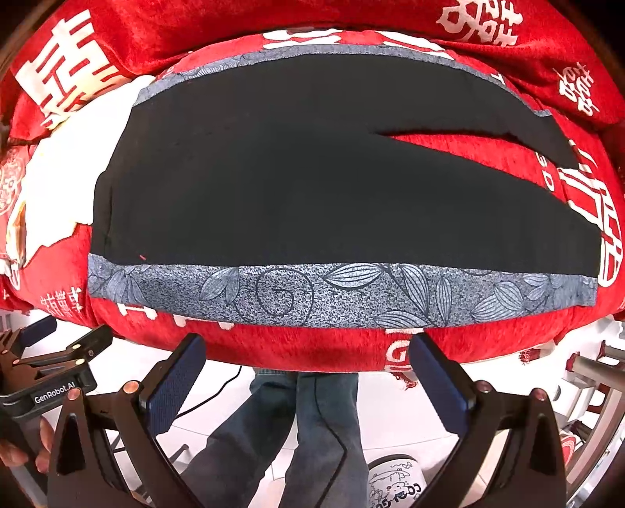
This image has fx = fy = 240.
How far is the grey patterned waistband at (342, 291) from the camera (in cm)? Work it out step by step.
Actual size ~ 5.9 cm
Edge pixels: (341, 327), (343, 263)
Size in the image = sqrt((343 - 341)**2 + (327 - 263)**2) = 64 px
Distance = focal length * actual size / size in the image = 240 * 5.9 / 64 = 22.1 cm
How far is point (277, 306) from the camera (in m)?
0.222
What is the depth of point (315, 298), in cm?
22.0
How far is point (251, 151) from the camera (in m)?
0.217
